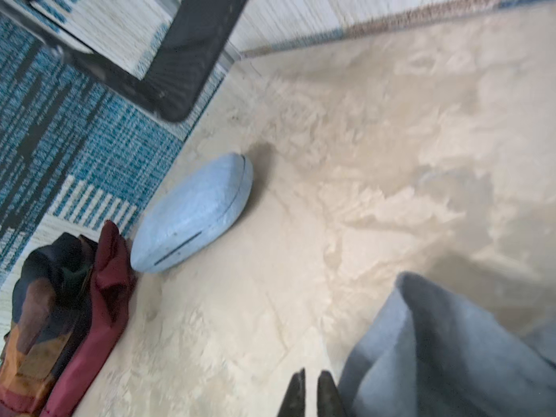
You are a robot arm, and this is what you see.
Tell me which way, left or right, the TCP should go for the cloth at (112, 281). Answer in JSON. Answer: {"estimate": "left"}
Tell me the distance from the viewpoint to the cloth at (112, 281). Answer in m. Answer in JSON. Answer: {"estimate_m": 0.297}
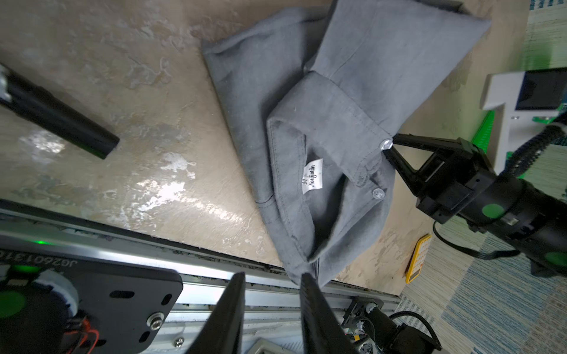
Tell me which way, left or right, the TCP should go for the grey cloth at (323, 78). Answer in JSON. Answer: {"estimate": "right"}
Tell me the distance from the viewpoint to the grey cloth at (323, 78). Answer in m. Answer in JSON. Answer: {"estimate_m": 0.155}
